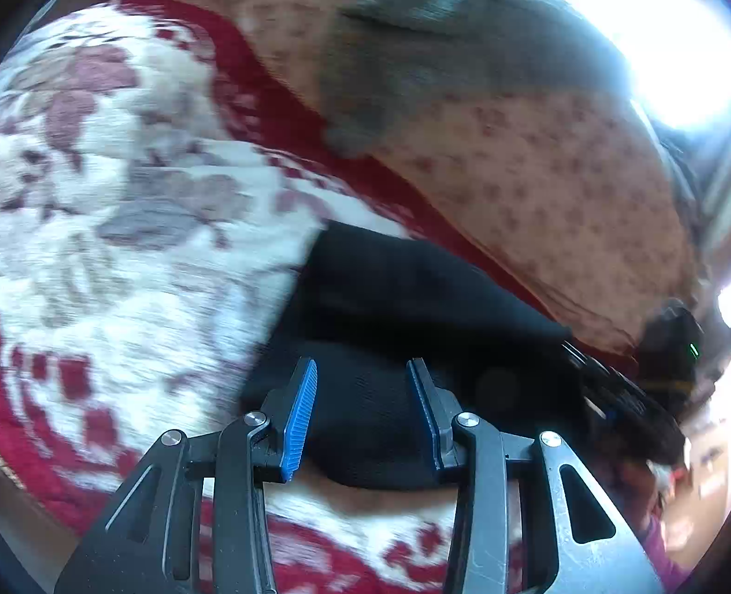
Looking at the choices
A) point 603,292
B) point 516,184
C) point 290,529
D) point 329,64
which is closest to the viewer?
point 290,529

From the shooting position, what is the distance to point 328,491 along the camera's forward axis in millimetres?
130

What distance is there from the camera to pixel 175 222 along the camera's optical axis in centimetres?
17.1

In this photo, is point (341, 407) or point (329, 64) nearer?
point (341, 407)

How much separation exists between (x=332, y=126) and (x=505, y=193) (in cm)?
29.0

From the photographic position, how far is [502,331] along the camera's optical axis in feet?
0.557

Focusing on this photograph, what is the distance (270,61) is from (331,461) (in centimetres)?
48.0

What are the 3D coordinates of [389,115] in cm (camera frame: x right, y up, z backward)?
(3.3, 24.2, -32.6)

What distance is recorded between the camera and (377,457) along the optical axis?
0.426ft

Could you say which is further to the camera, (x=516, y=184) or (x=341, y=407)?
(x=516, y=184)

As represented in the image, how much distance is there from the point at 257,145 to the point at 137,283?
0.232 m

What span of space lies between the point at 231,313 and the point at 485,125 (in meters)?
0.448

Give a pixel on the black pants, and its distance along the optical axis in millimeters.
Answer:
(410, 311), 169 millimeters

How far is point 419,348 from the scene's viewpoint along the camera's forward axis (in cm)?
17.2

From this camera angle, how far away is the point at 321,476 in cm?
13.3

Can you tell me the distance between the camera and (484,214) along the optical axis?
0.422 metres

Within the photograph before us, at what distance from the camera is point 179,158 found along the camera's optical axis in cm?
21.1

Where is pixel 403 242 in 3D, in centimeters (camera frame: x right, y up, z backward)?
(2.5, 3.6, -18.6)
